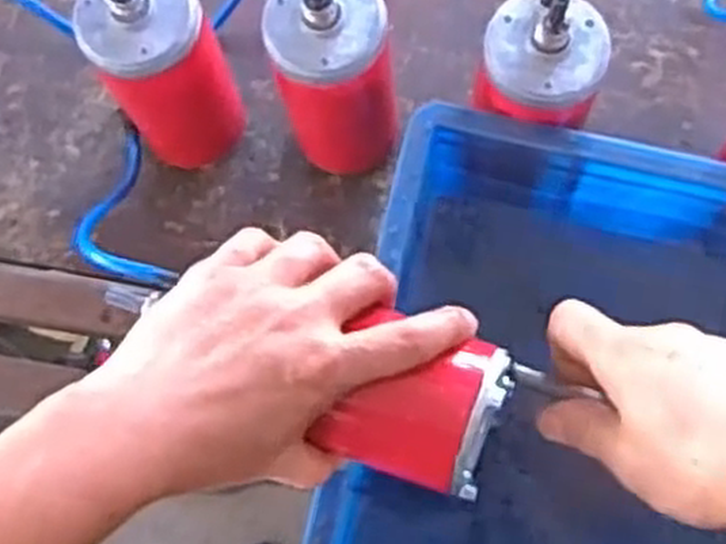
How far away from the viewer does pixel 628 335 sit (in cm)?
43.4

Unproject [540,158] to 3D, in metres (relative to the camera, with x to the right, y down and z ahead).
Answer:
(0.108, -0.069, 0.575)

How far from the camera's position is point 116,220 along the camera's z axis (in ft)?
2.39

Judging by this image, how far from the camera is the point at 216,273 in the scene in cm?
45.7

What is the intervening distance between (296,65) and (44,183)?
271 mm

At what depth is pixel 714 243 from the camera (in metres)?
0.62

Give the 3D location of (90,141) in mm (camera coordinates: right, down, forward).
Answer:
(-204, -99, 736)

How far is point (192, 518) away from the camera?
1.44 meters

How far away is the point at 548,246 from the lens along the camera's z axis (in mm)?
637

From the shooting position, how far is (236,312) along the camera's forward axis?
44.3 cm

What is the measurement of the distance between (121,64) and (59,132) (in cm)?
19.8

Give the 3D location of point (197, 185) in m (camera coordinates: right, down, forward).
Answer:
(-0.125, -0.067, 0.739)

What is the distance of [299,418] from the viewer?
436 mm

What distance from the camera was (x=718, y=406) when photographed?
1.285 ft
